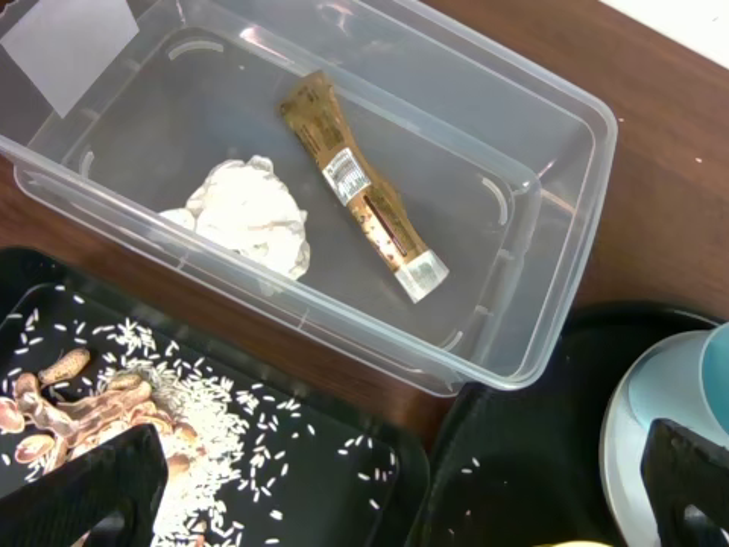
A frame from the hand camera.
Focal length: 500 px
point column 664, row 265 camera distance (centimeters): 37.9
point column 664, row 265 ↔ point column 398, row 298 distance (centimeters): 22.5
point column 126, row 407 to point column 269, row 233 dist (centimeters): 12.7
